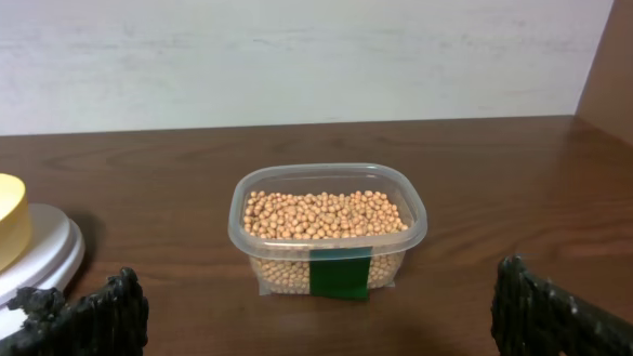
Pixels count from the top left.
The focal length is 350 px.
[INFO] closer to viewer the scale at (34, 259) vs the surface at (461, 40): The scale at (34, 259).
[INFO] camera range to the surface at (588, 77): 63.6 cm.
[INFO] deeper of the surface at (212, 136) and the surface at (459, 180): The surface at (212, 136).
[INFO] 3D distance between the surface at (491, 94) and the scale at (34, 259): 68.8 cm.
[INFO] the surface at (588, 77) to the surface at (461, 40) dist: 26.0 cm.
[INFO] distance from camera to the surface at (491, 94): 63.6 cm.
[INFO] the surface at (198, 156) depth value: 52.0 cm.
